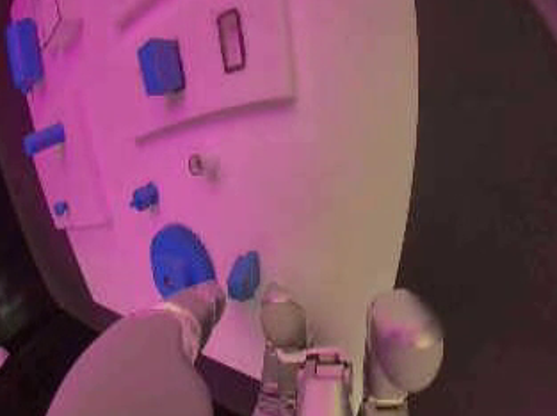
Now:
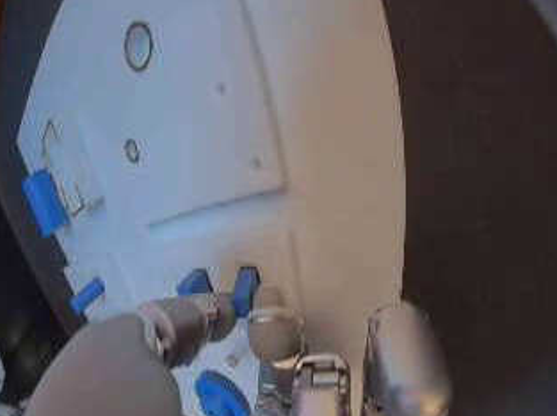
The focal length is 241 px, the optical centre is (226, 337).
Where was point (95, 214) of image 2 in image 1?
[71, 47]
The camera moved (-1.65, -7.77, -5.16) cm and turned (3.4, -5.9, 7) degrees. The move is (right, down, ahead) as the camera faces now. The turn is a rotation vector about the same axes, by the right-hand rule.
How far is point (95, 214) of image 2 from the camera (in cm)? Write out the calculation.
Match in image 1: (71, 47)
Lens distortion: too large to triangulate
Depth by eye: about 19.8 cm
